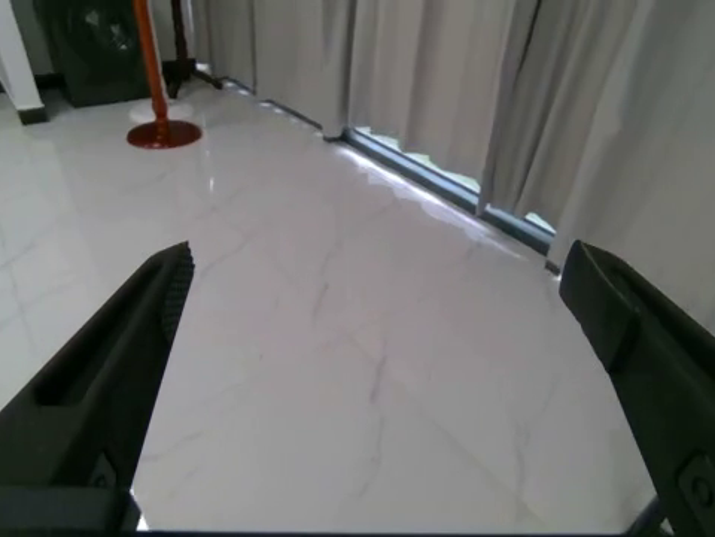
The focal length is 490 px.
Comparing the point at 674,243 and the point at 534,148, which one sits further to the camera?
the point at 534,148

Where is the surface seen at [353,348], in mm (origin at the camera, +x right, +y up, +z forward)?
(-11, -248, 1502)

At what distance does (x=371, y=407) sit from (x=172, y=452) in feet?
1.720

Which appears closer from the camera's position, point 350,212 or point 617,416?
point 617,416

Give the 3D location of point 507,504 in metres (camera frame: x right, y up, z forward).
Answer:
(0.349, -0.551, 1.130)

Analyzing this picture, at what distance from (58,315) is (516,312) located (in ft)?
5.008

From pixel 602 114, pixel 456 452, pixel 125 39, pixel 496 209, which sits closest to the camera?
pixel 456 452

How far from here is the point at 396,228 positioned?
2.086 meters

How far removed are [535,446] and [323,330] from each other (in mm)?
694

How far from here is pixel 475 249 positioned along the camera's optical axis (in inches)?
78.30

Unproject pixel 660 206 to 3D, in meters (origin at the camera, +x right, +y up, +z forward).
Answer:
(0.995, 0.203, 1.613)

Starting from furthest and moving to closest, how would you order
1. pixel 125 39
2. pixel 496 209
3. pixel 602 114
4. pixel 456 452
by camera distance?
pixel 125 39, pixel 496 209, pixel 602 114, pixel 456 452

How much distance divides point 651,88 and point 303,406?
4.561 ft

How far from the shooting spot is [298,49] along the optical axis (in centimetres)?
289.7

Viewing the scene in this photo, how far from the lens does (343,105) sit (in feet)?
9.001

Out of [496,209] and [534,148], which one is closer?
[534,148]

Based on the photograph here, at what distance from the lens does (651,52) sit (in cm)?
142.1

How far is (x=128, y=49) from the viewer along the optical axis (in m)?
3.155

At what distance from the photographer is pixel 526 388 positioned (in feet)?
4.665

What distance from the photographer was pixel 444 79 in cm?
212.7

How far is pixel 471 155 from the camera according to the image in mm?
2141

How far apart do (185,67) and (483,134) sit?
252.9 centimetres

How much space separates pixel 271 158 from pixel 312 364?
1.494m
